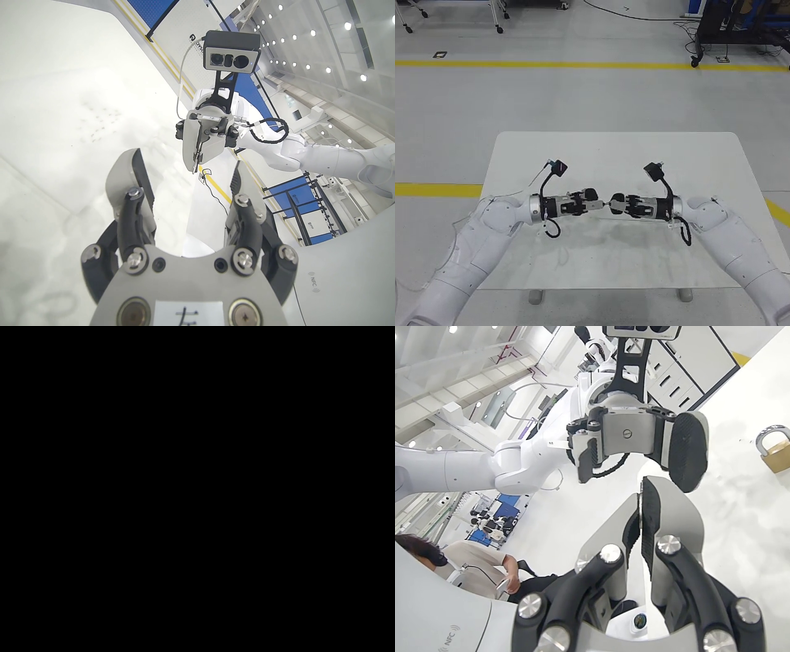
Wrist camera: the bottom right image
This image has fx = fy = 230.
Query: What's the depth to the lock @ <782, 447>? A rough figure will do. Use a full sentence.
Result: The distance from the camera to the lock @ <782, 447> is 9in.
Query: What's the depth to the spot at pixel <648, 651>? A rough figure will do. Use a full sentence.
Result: The distance from the camera to the spot at pixel <648, 651> is 2in.
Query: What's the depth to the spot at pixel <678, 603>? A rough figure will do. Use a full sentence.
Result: The distance from the camera to the spot at pixel <678, 603> is 3in.
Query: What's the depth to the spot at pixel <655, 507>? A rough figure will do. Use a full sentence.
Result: The distance from the camera to the spot at pixel <655, 507> is 4in.
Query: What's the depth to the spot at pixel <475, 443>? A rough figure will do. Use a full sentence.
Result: The distance from the camera to the spot at pixel <475, 443> is 182in.
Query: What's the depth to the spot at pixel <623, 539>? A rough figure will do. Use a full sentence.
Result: The distance from the camera to the spot at pixel <623, 539> is 4in.
